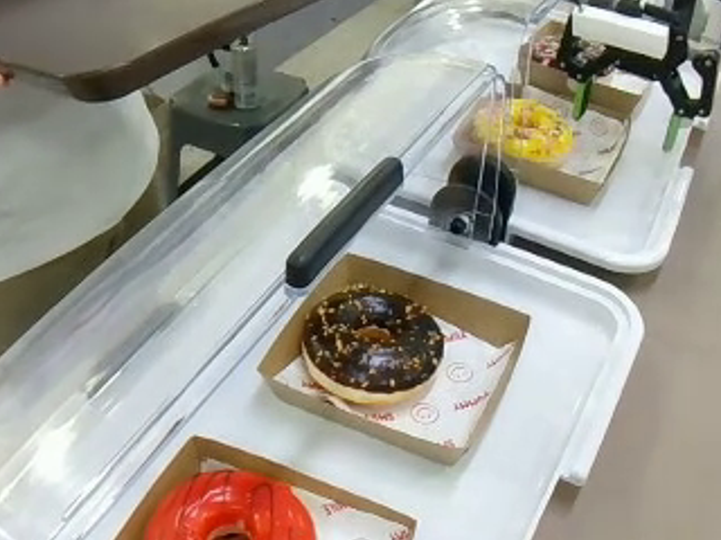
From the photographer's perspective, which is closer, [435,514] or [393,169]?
[393,169]

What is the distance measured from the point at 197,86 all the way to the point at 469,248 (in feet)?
4.264

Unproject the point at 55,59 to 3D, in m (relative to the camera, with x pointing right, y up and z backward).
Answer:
(-0.196, 0.141, -0.498)

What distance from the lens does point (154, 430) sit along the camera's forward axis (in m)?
0.283

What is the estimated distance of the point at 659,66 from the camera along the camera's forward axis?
64.8 centimetres

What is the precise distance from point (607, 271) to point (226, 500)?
366 mm

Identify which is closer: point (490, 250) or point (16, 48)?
point (16, 48)

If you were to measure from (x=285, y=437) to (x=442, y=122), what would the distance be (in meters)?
0.212

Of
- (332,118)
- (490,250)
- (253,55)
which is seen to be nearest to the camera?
(332,118)

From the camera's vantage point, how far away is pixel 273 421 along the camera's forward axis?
502mm

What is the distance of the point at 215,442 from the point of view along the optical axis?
0.453m

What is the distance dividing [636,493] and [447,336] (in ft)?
0.548

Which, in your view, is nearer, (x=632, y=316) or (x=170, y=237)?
(x=170, y=237)

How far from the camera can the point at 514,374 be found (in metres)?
0.543

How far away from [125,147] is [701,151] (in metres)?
0.589

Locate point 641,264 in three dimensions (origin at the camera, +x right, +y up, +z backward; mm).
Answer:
(216, 7, -608)

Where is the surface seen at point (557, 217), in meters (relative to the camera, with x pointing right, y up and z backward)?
(0.163, 0.046, -0.667)

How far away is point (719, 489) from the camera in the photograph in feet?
1.595

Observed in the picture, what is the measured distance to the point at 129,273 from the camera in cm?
34.1

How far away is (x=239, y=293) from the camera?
32.4cm

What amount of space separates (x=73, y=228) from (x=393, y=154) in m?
0.487

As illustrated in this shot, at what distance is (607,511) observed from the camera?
472 millimetres

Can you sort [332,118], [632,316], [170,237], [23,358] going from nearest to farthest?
1. [23,358]
2. [170,237]
3. [332,118]
4. [632,316]
